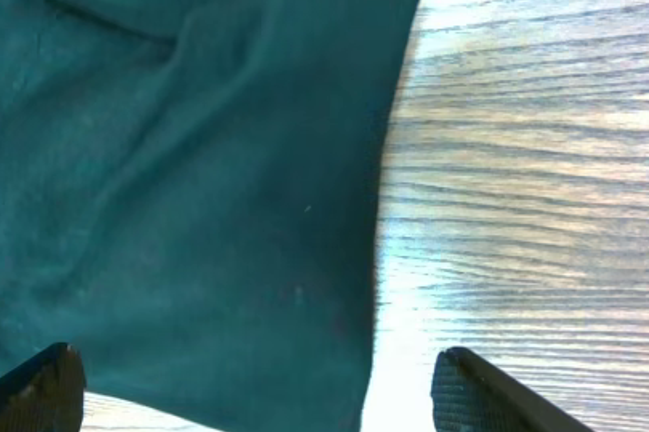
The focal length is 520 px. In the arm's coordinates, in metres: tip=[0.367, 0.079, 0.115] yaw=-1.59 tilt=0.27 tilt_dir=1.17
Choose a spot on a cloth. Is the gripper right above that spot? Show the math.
Cloth: pixel (77, 114)
Going straight down, the gripper lands at: (332, 182)
Offset right in the picture ≈ -0.101 m
Offset up in the picture ≈ 0.023 m
Picture right, in the arm's axes = (cos(yaw), sin(yaw)) = (cos(-1.59), sin(-1.59)) = (-0.019, -1.000)
Picture up, in the arm's axes = (-sin(yaw), cos(yaw)) = (1.000, -0.019)
Move = offset right × picture right + offset up × picture up = -0.101 × (-0.019, -1.000) + 0.023 × (1.000, -0.019) = (0.025, 0.101) m
New position = tip + move = (0.367, 0.079) + (0.025, 0.101) = (0.392, 0.180) m
Length of the move = √(0.025² + 0.101²) = 0.104 m
Lined up (within 0.02 m)? 0.104 ≥ 0.02, so no
